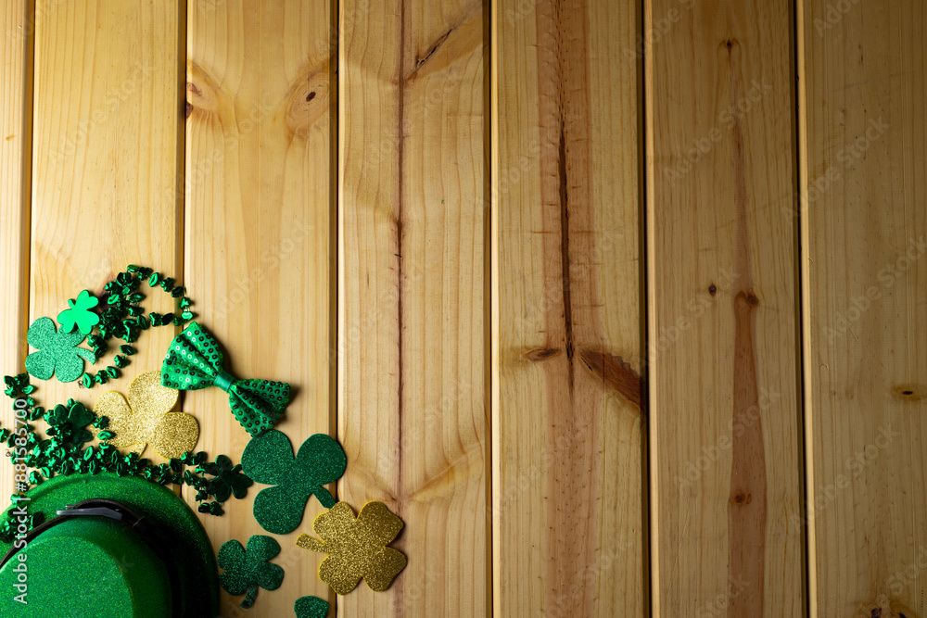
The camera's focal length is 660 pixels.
[request] Please report the distance between the lens and the green glitter shamrock located at [291, 476].
1. 14.9 in 2. 23.3 in
[reply] 2. 23.3 in
[request] camera to the gold glitter shamrock located at [357, 547] distance pls
1. 46.9 in 2. 11.5 in 3. 94.9 in 4. 23.2 in
[reply] 4. 23.2 in
[request] Guess how far the green sequin bow tie located at [209, 372] is from the lens.
1. 61.6 in 2. 37.6 in 3. 22.9 in 4. 100.9 in
[reply] 3. 22.9 in
[request] Is the point at [551, 207] out past 50 in from the camera?
1. Yes 2. No
[reply] 2. No
[request] How far would I have to move to get from the green sequin bow tie located at [209, 372] to the green glitter shamrock located at [291, 476] in a straight line?
1. 17.8 in 2. 2.4 in 3. 9.1 in 4. 4.6 in
[reply] 4. 4.6 in
[request] Need depth of the point at [57, 463] from the camera.
1. 45.6 in 2. 89.7 in 3. 23.1 in
[reply] 3. 23.1 in
[request] Depth estimate for the point at [25, 206], please.
1. 43.2 in 2. 7.4 in 3. 13.3 in 4. 24.0 in
[reply] 4. 24.0 in
[request] What's the depth of the point at [149, 455] in this frame?
1. 23.5 in 2. 182.0 in 3. 46.4 in 4. 91.9 in
[reply] 1. 23.5 in
